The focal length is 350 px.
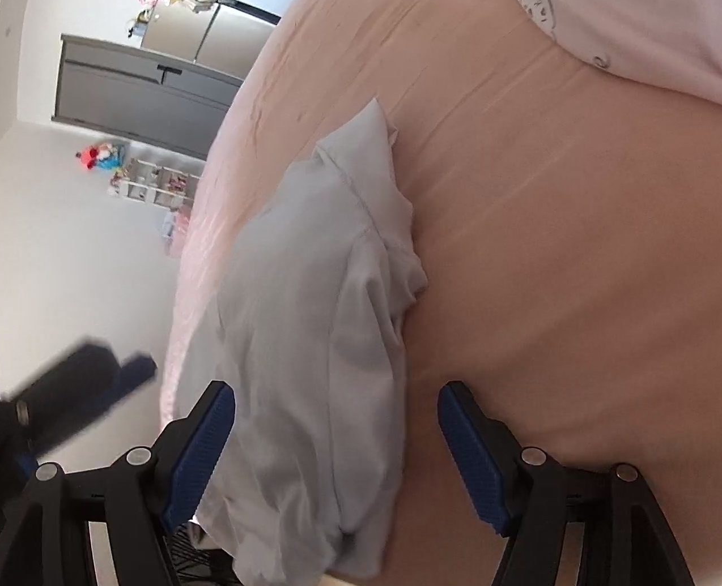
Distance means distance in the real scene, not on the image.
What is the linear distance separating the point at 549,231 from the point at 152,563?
0.403 feet

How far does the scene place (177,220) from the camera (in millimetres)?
2107

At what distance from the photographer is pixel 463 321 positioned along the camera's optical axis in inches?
4.43

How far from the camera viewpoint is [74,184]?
1.90 meters

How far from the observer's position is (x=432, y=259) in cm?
13.1

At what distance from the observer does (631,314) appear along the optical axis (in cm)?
6.6

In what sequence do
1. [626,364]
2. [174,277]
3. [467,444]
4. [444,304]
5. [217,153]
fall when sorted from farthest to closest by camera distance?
[174,277] → [217,153] → [444,304] → [467,444] → [626,364]

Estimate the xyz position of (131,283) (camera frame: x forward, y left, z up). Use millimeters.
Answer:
(1954, 1516, 61)

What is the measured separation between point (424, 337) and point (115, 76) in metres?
3.03

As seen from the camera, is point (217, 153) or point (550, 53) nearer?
point (550, 53)

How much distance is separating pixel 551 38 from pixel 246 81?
3.923ft

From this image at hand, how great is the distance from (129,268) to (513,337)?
2.49m

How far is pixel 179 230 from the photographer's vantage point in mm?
2114

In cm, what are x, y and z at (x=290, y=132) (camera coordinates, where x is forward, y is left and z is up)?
(34.6, 7.5, 17.5)

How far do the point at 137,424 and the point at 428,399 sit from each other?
6.913 ft

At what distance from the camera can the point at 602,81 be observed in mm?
76

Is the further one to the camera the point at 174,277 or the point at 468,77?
the point at 174,277

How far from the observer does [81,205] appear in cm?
189.8

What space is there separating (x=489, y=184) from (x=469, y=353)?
5.9 centimetres

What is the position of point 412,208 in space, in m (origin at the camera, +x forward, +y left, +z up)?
(0.145, -0.022, 0.036)

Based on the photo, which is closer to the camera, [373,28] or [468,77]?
[468,77]

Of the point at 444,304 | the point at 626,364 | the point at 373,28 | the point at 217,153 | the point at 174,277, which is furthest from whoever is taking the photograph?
the point at 174,277

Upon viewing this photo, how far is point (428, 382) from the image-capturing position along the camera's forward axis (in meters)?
0.12
